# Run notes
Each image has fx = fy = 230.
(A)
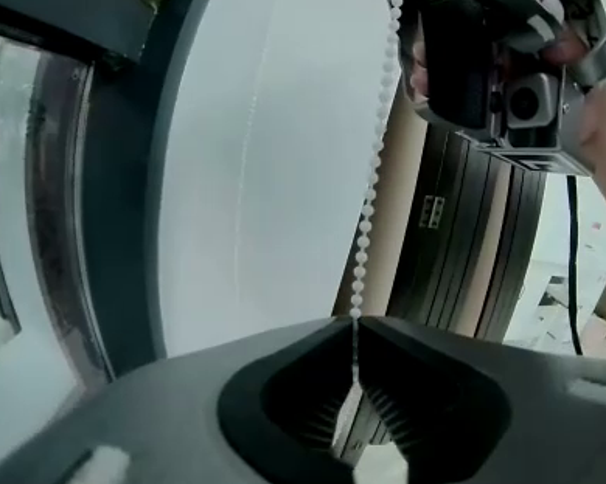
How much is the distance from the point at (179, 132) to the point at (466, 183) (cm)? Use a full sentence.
The actual distance between the point at (179, 132) and the point at (466, 183) is close to 50.2cm.
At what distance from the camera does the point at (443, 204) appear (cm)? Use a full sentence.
In this image, the depth of the point at (443, 204) is roughly 31.1cm.
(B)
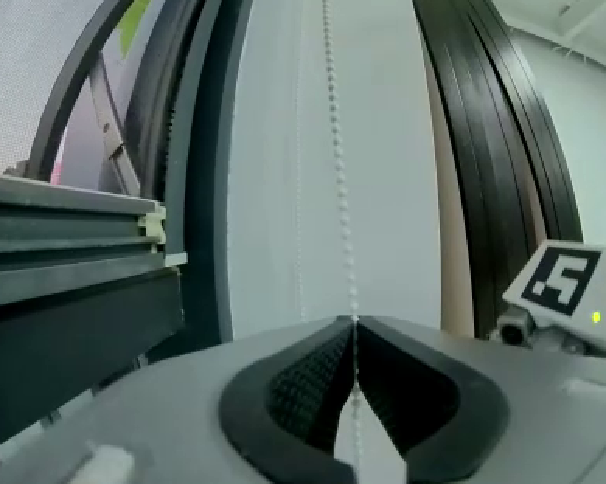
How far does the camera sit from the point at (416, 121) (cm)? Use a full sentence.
The point at (416, 121) has a depth from the camera of 22.8cm.
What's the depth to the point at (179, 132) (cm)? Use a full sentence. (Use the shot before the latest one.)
The estimated depth of the point at (179, 132) from the camera is 24.5cm.
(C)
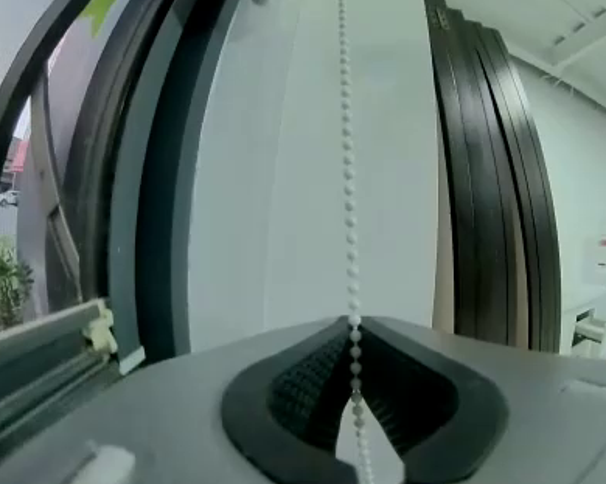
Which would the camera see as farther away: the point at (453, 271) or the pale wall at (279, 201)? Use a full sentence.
Given the point at (453, 271) and the pale wall at (279, 201), the farther one from the lens is the point at (453, 271).
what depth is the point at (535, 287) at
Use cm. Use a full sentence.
The point at (535, 287) sits 38.0cm from the camera.
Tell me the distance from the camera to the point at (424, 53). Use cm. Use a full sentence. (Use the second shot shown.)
The distance between the camera and the point at (424, 53) comes out to 26.8cm.
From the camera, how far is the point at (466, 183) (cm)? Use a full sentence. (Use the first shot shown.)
The image puts the point at (466, 183) at a depth of 39.3cm.
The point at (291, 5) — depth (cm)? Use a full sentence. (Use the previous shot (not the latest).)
The point at (291, 5) appears at a camera distance of 23.8cm.
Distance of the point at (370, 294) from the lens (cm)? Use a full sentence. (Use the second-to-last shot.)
The image puts the point at (370, 294) at a depth of 24.8cm.
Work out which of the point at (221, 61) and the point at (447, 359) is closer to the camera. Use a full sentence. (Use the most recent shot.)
Of the point at (447, 359) and the point at (221, 61), the one nearer the lens is the point at (447, 359).
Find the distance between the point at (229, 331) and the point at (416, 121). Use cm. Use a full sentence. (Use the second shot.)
The 3D distance between the point at (229, 331) and the point at (416, 121) comes to 32.7cm.
